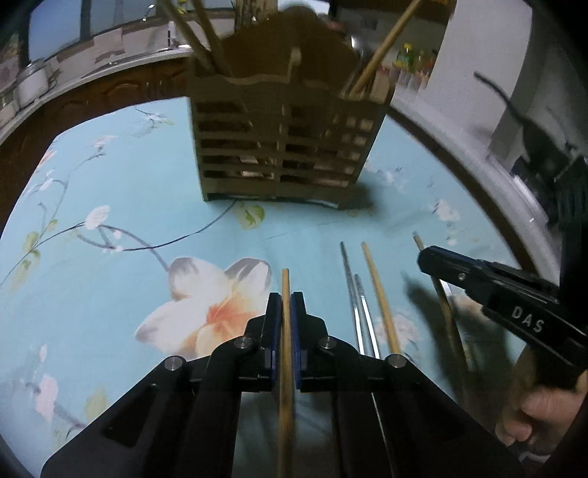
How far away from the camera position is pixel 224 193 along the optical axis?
0.673 feet

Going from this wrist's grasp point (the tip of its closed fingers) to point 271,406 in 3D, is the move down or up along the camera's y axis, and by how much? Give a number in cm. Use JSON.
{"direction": "down", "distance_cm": 6.6}

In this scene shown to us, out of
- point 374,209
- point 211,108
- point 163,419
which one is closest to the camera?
point 163,419

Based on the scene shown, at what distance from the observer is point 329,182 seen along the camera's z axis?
7.88 inches

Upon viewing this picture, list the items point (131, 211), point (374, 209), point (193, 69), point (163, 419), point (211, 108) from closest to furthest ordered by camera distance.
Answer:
1. point (163, 419)
2. point (193, 69)
3. point (211, 108)
4. point (131, 211)
5. point (374, 209)

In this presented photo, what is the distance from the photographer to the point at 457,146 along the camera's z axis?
13.29 inches

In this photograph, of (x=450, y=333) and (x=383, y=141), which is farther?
(x=383, y=141)

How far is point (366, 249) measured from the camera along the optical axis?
0.196m

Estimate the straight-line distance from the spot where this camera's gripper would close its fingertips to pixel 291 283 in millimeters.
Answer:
37

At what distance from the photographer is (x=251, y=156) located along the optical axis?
0.172 metres

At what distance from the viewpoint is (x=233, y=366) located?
0.067 metres

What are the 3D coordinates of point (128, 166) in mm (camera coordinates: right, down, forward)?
(-193, -94, 223)

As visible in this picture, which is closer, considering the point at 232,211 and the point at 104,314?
the point at 104,314

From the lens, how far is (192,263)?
0.163 metres

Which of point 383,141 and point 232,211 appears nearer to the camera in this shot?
point 232,211

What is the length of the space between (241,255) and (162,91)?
1136 millimetres

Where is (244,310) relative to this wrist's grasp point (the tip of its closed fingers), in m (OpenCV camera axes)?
(-0.026, 0.012, 0.018)

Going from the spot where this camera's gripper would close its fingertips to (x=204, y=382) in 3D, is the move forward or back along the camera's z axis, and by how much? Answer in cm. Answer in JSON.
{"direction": "back", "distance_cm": 7.3}

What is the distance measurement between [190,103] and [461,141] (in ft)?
1.828

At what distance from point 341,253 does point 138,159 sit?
0.263 m

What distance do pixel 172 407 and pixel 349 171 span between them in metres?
0.203

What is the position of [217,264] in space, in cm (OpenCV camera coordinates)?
(-5.0, 1.8, 16.7)

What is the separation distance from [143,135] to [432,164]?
50.2cm

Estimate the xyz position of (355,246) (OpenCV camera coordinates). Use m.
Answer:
(0.065, 0.005, 0.196)

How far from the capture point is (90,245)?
0.153 metres

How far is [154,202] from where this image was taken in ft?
0.636

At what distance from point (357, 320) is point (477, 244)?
9.36 inches
